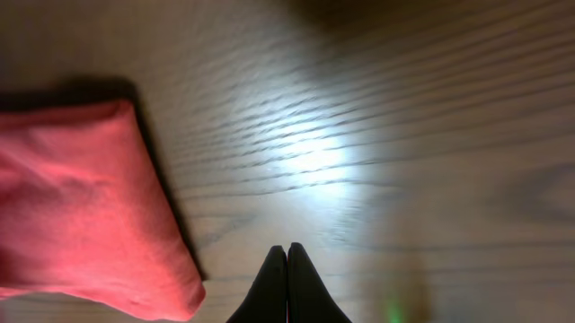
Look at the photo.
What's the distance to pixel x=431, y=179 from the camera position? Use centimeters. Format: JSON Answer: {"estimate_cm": 14.8}
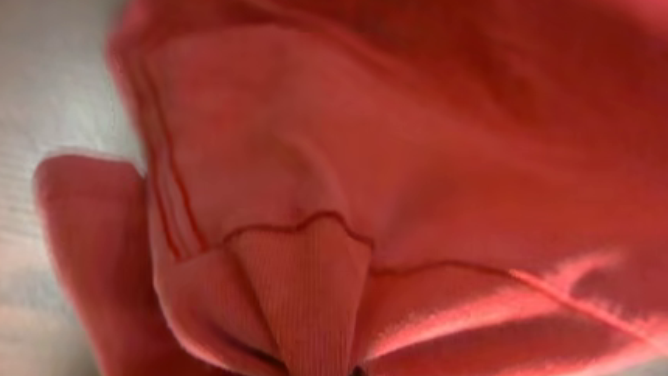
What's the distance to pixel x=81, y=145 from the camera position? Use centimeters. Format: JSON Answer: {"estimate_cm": 26.4}
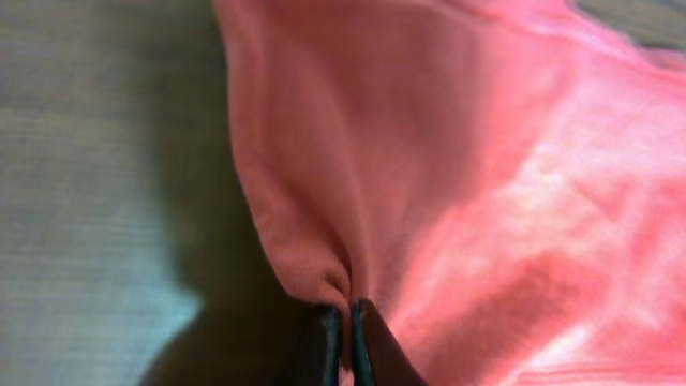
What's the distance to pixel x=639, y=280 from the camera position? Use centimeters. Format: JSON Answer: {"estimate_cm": 14.0}
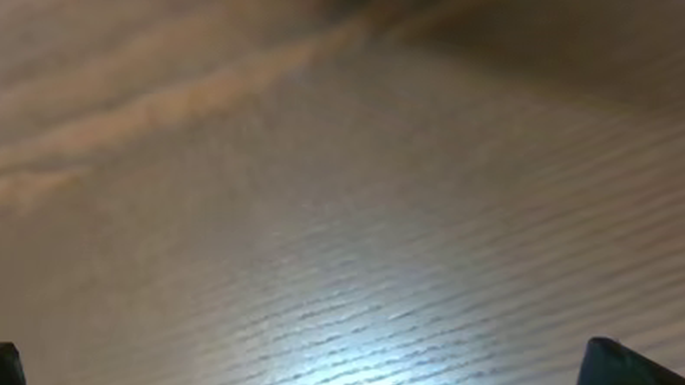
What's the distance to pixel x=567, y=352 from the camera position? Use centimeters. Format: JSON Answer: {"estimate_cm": 21.5}
